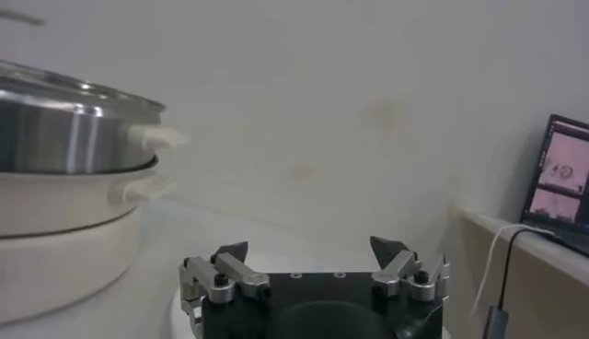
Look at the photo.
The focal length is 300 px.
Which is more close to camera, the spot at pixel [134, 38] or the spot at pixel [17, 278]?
The spot at pixel [17, 278], by the look of it.
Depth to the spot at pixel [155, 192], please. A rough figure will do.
Somewhere near 32 cm.
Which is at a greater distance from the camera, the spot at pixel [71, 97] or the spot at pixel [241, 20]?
The spot at pixel [241, 20] sits farther back.
